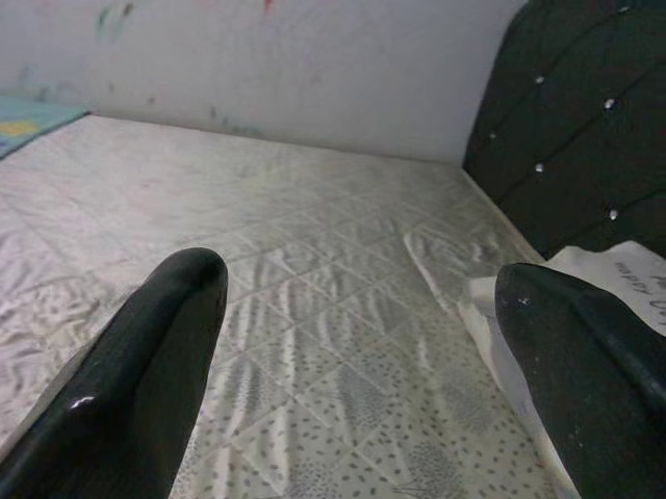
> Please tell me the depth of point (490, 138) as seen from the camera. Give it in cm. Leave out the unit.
122
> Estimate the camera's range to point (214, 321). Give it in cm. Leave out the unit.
9
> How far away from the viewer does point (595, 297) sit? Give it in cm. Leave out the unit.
8
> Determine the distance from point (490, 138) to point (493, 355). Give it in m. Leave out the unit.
0.80
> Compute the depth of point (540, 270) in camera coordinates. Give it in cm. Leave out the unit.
9
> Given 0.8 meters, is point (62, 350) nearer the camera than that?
Yes
